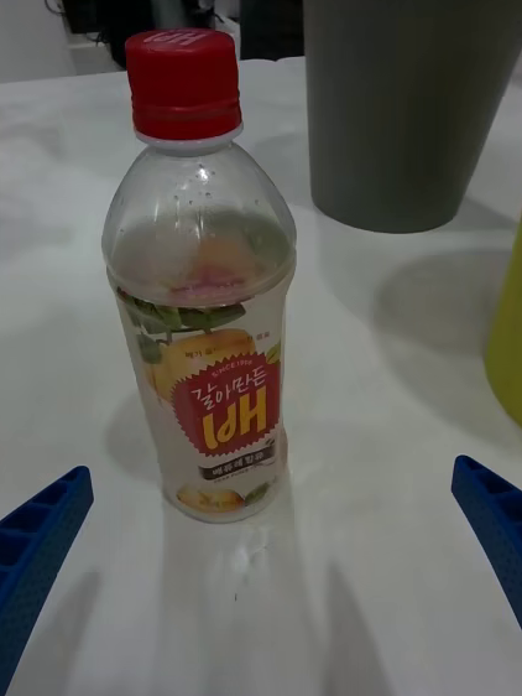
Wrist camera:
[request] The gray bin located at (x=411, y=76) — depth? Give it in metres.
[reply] 0.351
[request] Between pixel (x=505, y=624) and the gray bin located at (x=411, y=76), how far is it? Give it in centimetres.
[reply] 35.2
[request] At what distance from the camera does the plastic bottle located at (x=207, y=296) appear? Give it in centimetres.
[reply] 15.1
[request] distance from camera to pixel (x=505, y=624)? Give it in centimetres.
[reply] 21.2
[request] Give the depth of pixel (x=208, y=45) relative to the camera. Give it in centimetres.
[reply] 12.4
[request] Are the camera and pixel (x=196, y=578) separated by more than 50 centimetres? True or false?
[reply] False.
